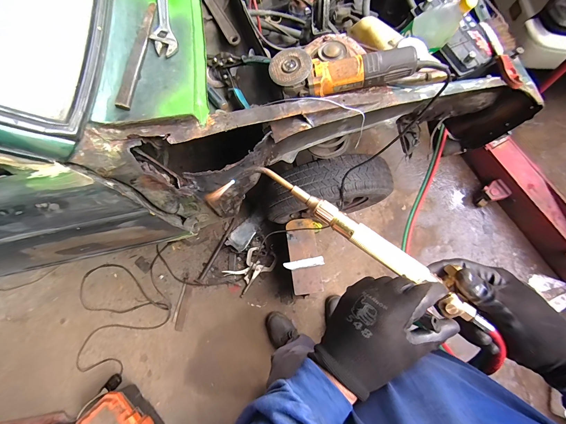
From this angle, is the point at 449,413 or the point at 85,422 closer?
the point at 449,413

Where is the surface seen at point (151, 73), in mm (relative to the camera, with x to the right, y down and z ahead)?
(-241, -254, 500)

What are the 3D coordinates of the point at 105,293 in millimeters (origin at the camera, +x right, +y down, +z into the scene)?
(-903, 412, 1387)

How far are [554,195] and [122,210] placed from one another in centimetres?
197.2

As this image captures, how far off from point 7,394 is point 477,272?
6.336 ft

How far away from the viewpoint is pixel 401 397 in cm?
28.2

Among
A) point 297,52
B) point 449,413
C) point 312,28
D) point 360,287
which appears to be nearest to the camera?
point 449,413

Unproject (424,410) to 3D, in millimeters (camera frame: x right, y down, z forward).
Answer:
(135, 189, 260)

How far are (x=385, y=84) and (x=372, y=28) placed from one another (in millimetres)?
146

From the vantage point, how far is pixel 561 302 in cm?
145.8

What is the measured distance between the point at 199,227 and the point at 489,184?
1.567 metres

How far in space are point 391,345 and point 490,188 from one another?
165.4 centimetres

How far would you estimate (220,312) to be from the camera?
1.349m

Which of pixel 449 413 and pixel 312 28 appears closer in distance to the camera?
pixel 449 413

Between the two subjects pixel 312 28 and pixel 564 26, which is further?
pixel 564 26

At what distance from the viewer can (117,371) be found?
1280mm

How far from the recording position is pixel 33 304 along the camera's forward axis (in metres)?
1.381

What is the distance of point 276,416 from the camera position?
0.271 metres

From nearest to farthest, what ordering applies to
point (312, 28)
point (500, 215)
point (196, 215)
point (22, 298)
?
point (312, 28) → point (196, 215) → point (22, 298) → point (500, 215)

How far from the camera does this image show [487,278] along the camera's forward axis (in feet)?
1.109

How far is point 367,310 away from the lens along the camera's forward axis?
0.284 meters

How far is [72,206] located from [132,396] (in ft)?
3.717

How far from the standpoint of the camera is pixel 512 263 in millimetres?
1524
